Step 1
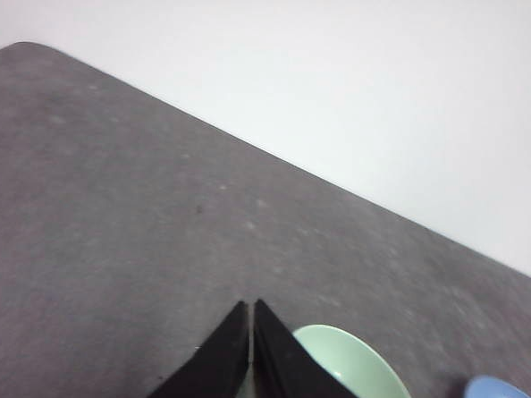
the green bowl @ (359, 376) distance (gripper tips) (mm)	311
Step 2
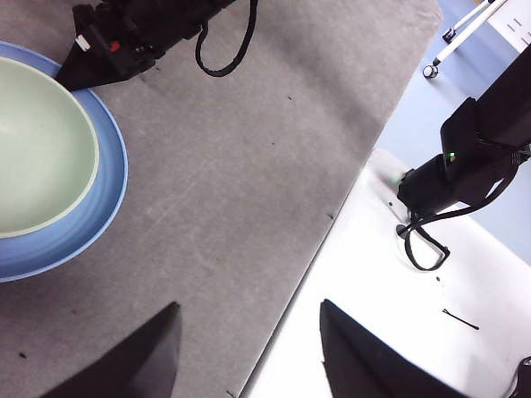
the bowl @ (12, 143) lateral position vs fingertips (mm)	left by 196
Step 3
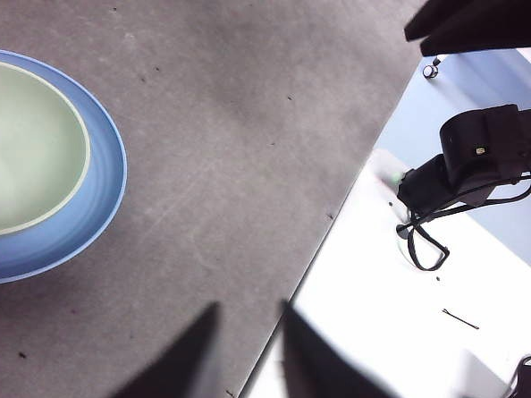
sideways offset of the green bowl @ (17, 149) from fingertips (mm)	left by 191
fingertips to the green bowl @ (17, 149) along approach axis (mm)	225
